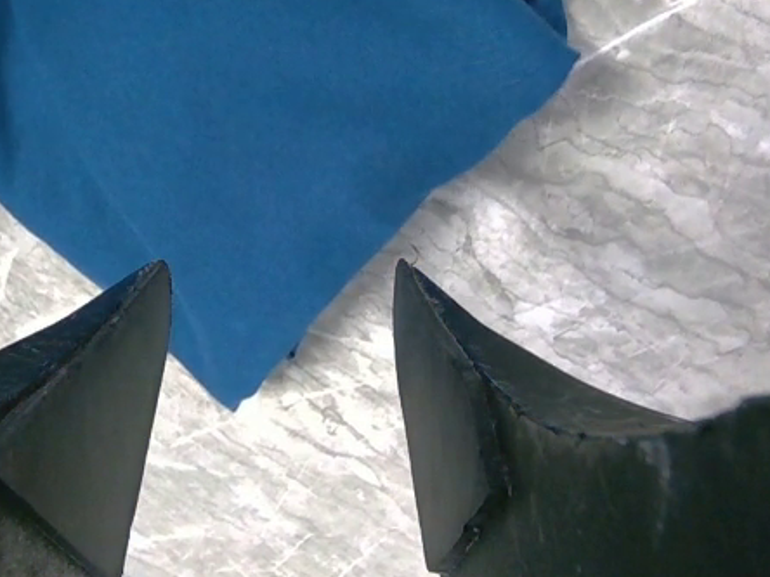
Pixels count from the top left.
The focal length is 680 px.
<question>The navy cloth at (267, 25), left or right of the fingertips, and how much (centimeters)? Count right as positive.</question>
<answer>-0.5</answer>
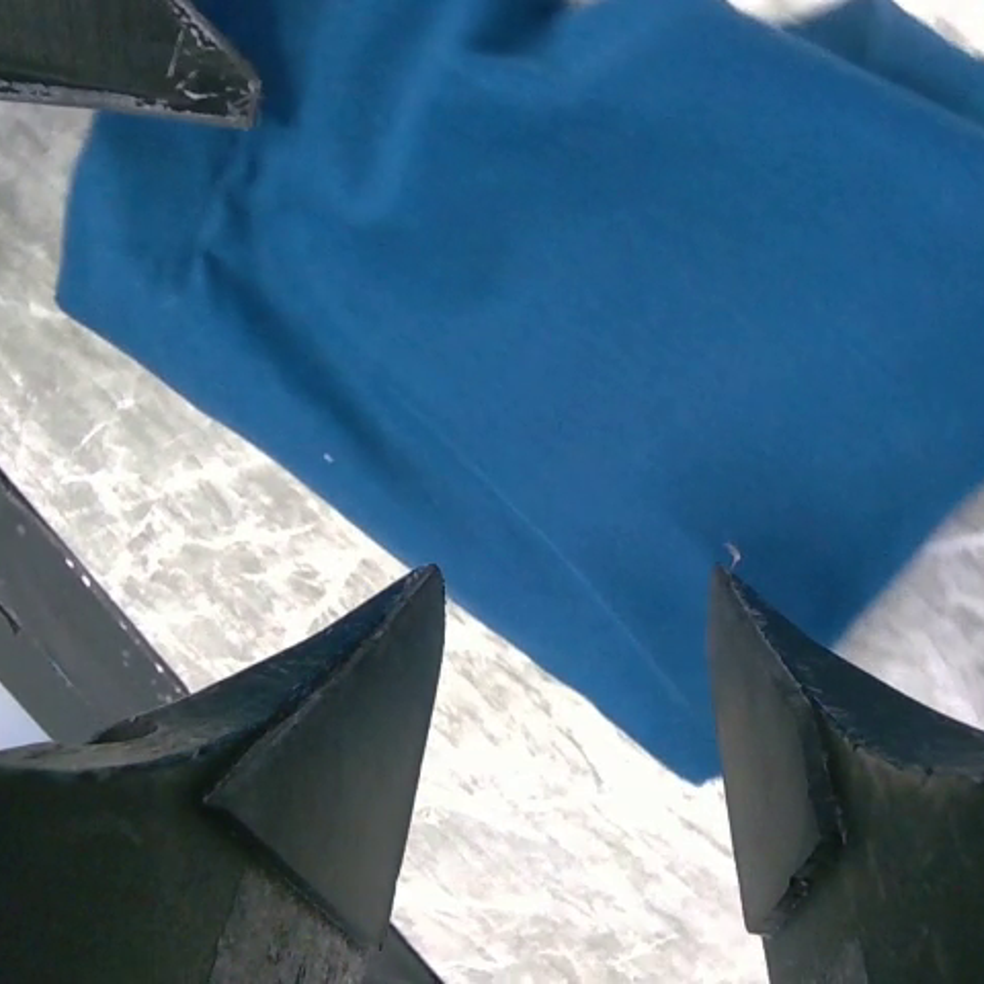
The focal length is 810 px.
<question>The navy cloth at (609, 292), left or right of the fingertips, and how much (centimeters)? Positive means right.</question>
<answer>0.7</answer>
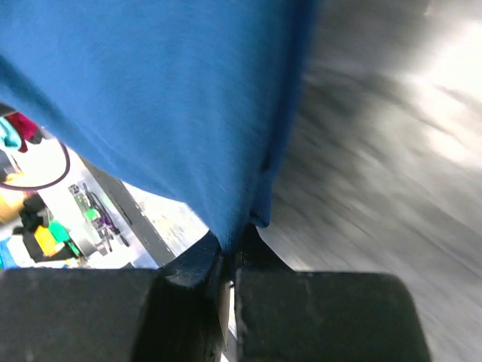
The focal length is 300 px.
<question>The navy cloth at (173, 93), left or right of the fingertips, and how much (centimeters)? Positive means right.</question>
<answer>-2.1</answer>
